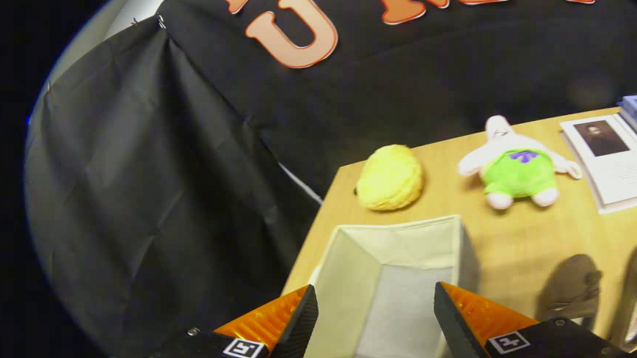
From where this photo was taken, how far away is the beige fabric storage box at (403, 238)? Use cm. The beige fabric storage box at (403, 238) appears at a camera distance of 31.6 cm.
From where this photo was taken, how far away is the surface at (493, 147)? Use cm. The surface at (493, 147) appears at a camera distance of 34.2 cm.
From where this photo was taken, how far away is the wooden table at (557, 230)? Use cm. The wooden table at (557, 230) appears at a camera distance of 23.9 cm.
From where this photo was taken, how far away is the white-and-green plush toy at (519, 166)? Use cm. The white-and-green plush toy at (519, 166) appears at a camera distance of 28.6 cm.
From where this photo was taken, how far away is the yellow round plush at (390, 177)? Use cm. The yellow round plush at (390, 177) appears at a camera distance of 48.6 cm.
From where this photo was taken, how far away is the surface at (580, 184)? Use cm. The surface at (580, 184) appears at a camera distance of 24.2 cm.
